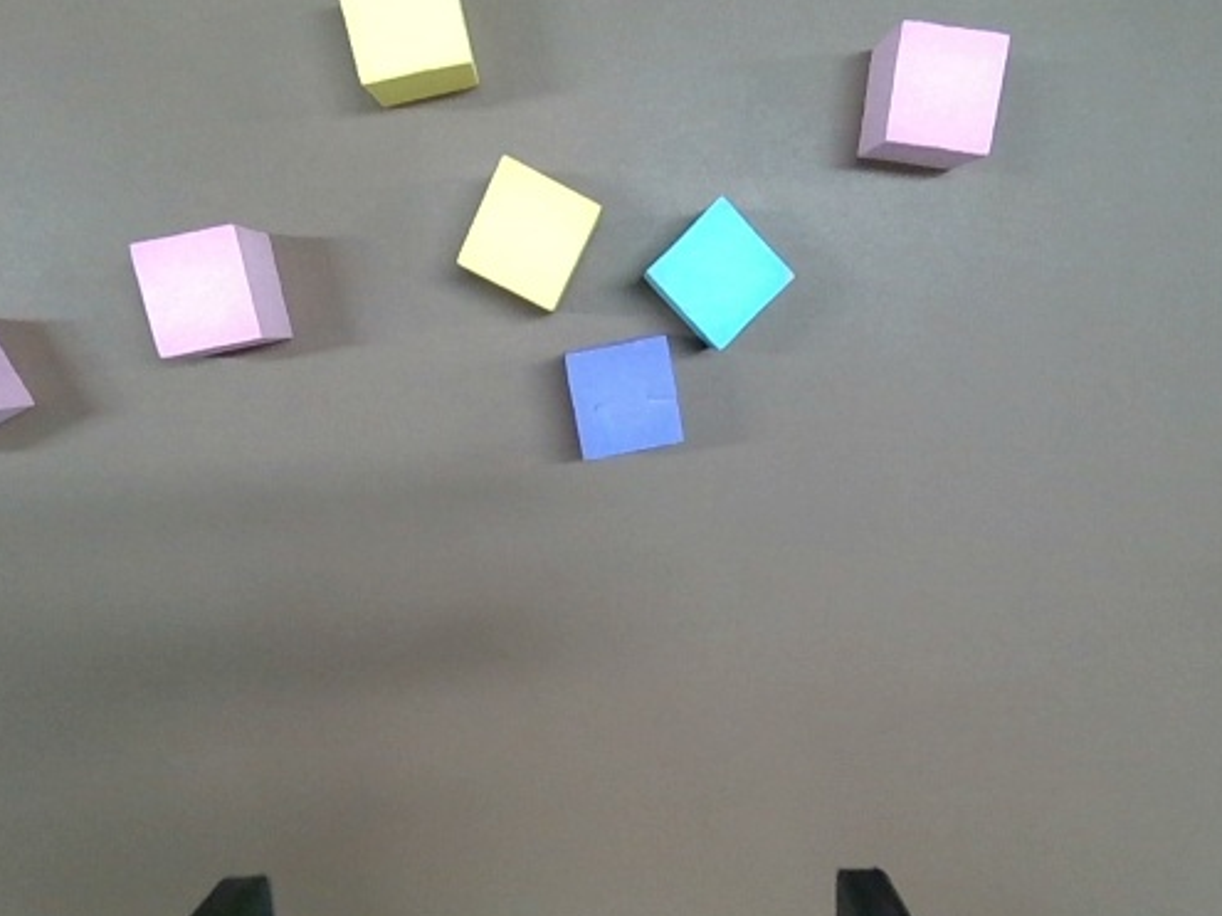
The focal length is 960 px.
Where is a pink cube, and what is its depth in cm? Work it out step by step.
Position in the image: (931, 99)
Edges: (867, 86), (999, 105)
Size in pixels = √((999 - 867)² + (105 - 86)²) = 133 px
Actual size ≈ 7.5 cm
Distance from the camera = focal length × actual size / size in pixels = 960 × 7.5 / 133 = 54.1 cm
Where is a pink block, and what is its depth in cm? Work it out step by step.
Position in the image: (208, 280)
Edges: (143, 304), (276, 278)
Size in pixels = √((276 - 143)² + (304 - 278)²) = 136 px
Actual size ≈ 7.4 cm
Distance from the camera = focal length × actual size / size in pixels = 960 × 7.4 / 136 = 52.2 cm
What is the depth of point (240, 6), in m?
0.548
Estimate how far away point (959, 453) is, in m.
0.619
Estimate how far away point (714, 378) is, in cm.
60.5
